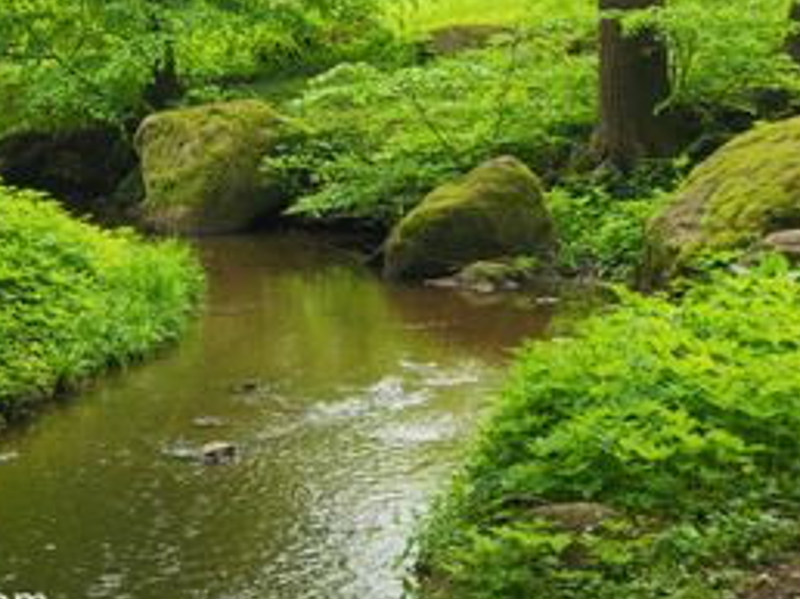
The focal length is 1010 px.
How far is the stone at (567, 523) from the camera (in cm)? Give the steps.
Edges: (525, 511), (585, 566)
True span ≈ 31.1 cm
Span in the image = sqrt((585 - 525)^2 + (566 - 511)^2) = 81 px
Distance = focal length * true span / span in the image = 1010 * 31.1 / 81 = 387.8 cm
